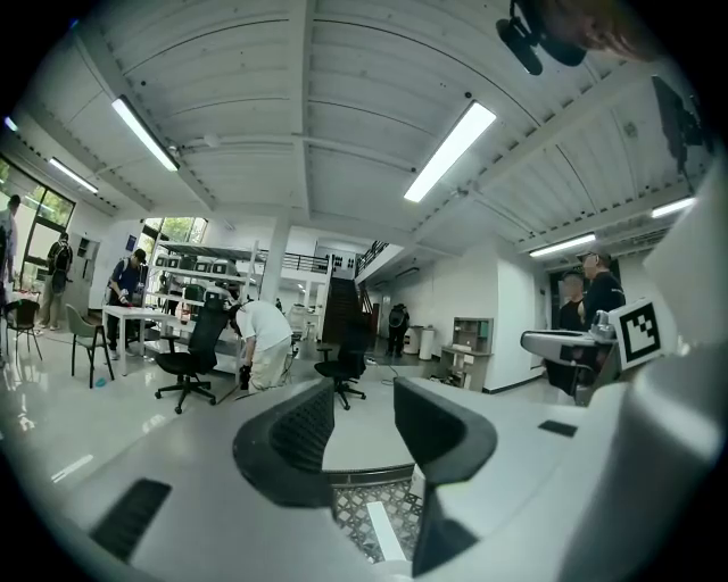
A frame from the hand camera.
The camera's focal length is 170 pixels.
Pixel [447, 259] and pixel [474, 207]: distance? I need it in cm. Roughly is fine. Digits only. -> 189
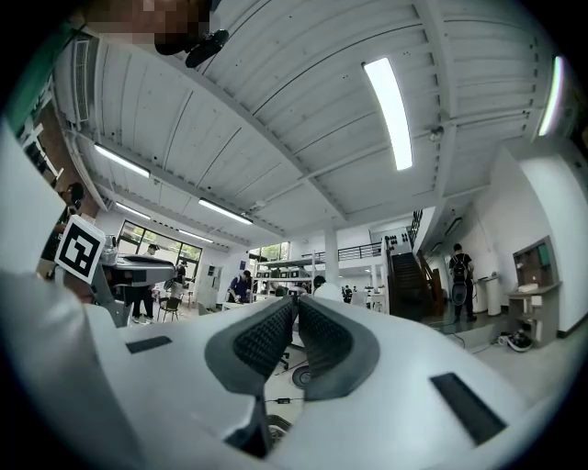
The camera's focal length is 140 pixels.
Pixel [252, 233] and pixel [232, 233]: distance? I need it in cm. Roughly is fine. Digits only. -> 79
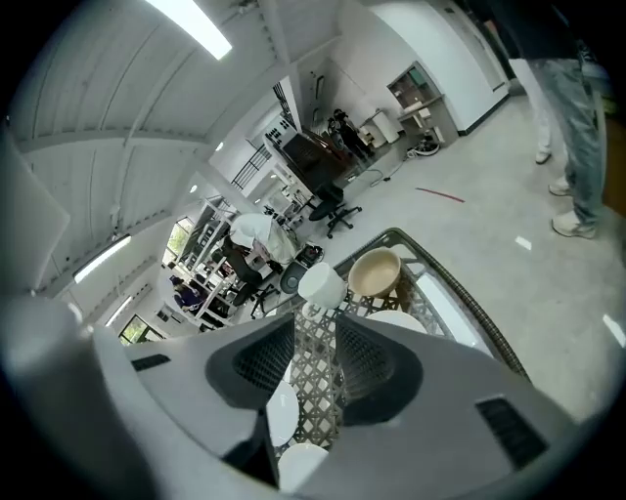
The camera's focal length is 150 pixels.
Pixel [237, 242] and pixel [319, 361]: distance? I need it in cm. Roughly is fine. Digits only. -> 180
